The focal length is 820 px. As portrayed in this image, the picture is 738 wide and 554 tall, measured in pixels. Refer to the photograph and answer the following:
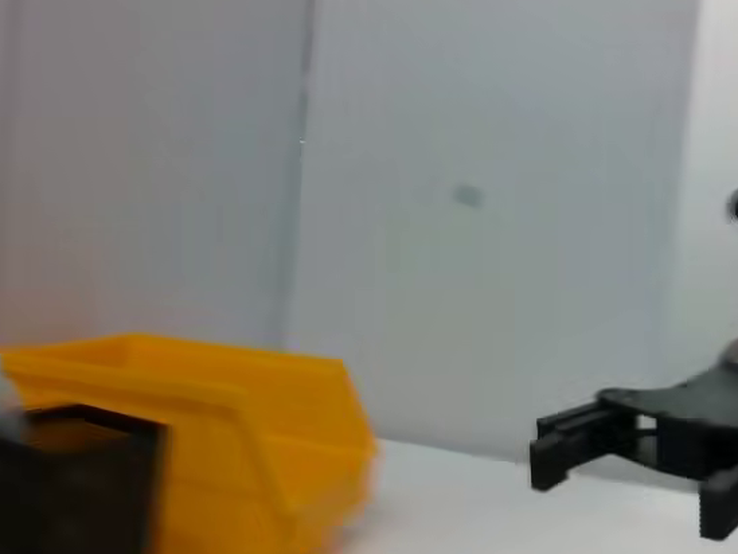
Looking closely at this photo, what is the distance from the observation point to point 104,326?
64.7cm

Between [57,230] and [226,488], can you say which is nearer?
[226,488]

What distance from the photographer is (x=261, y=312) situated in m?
0.869

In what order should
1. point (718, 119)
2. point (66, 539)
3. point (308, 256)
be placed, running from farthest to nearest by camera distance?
point (718, 119) > point (308, 256) > point (66, 539)

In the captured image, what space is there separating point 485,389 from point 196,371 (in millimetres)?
334

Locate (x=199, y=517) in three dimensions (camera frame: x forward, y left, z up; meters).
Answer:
(0.474, 0.097, -0.138)

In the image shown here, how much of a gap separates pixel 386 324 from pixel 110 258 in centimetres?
32.4

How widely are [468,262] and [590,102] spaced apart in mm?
197

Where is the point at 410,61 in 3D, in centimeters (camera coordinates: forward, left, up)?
(85.8, -4.4, 22.6)

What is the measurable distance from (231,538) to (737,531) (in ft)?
1.372

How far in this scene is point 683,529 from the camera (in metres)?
0.654

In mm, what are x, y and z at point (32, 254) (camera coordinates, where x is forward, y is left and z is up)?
(574, 233, 15)

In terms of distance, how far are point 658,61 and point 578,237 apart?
18.1cm

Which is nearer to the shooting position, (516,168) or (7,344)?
(7,344)

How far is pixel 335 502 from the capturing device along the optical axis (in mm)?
515

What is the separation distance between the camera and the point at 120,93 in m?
0.635

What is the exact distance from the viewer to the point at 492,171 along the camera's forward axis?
0.833 m

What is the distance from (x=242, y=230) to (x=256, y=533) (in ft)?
1.337

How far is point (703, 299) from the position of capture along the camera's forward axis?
7.061ft

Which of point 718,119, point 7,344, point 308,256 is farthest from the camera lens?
point 718,119

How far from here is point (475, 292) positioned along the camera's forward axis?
2.759 ft

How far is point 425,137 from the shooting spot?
855 millimetres

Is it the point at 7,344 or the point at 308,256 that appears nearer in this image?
the point at 7,344
